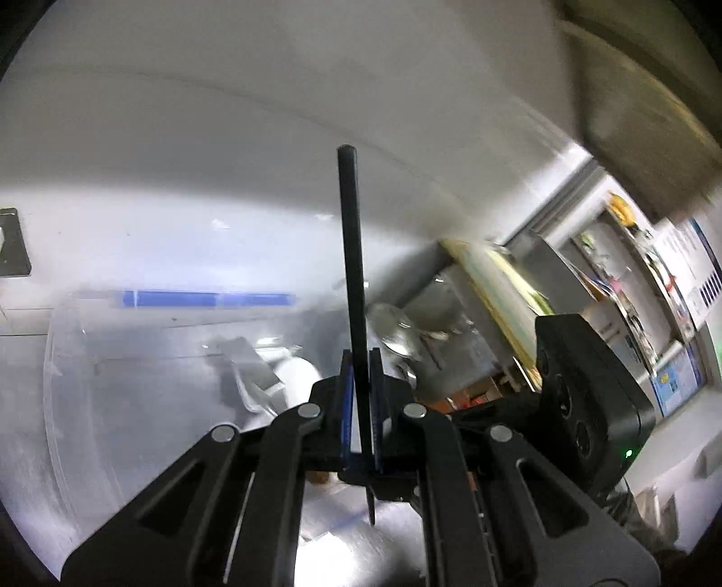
(1) Tell me how far into the scene the surface at (289, 92) sits, measured from the camera. Measure in centimeters.
Solution: 18.7 cm
(2) Compare the depth of the surface at (175, 244) and the surface at (499, 136); which is closer to the camera?
Solution: the surface at (175, 244)
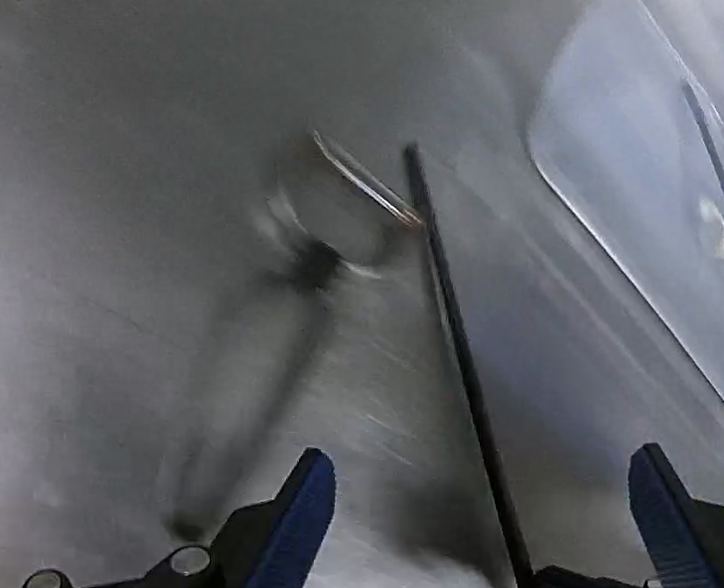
(3) Tell me how far into the scene the surface at (168, 409) sits, measured from the camera. Measure in centimeters.
Solution: 16.1 cm
(4) Compare the depth of the surface at (542, 75) and the surface at (95, 72); which is closer to the camera?
Solution: the surface at (95, 72)
